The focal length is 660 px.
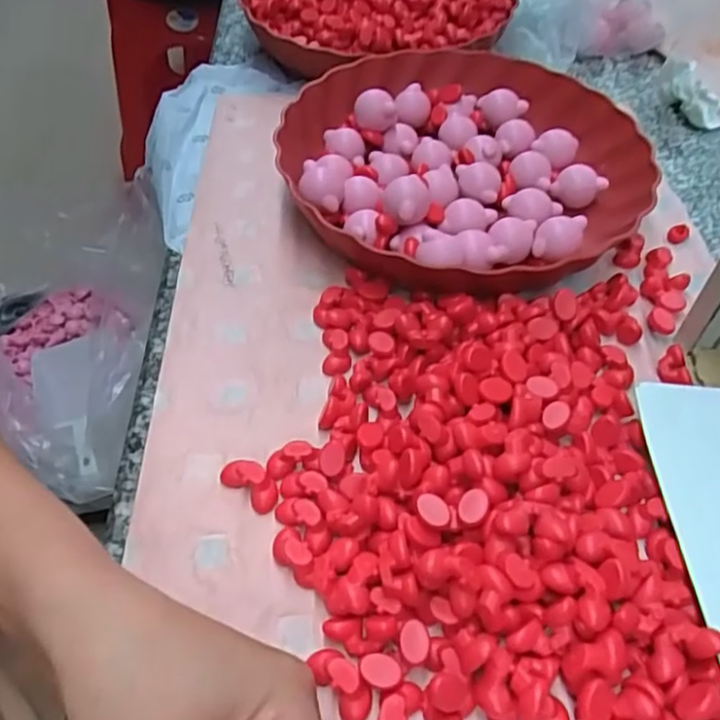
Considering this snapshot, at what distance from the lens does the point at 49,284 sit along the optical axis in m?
1.214

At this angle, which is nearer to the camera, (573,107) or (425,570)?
(425,570)

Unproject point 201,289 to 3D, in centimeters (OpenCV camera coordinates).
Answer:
(-9.6, -4.3, 40.1)

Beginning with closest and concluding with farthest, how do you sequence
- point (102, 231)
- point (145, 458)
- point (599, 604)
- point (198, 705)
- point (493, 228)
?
1. point (198, 705)
2. point (599, 604)
3. point (145, 458)
4. point (493, 228)
5. point (102, 231)

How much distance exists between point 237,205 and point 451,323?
18.5 cm

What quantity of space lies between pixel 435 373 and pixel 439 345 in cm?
3.2

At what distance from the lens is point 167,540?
12.02 inches

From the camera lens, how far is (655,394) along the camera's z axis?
0.336m

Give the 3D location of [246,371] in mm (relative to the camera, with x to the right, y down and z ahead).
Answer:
(-63, 6, 368)

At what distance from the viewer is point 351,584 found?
0.276 meters

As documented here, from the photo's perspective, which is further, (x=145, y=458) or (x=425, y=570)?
(x=145, y=458)

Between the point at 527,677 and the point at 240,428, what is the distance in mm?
179

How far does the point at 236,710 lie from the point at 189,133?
419 millimetres

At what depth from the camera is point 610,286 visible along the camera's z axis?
398mm

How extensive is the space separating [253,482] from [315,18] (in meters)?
0.391

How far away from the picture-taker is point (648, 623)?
266 millimetres

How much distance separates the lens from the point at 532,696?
0.815ft

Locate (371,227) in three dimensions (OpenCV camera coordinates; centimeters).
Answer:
(0.7, -8.1, 40.1)

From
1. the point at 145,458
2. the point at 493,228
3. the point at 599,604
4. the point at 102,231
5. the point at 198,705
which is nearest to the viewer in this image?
the point at 198,705

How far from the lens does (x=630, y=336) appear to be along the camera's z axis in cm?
37.4

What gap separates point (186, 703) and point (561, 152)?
1.358 feet

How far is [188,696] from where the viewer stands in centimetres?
20.2

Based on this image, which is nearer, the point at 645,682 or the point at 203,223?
the point at 645,682
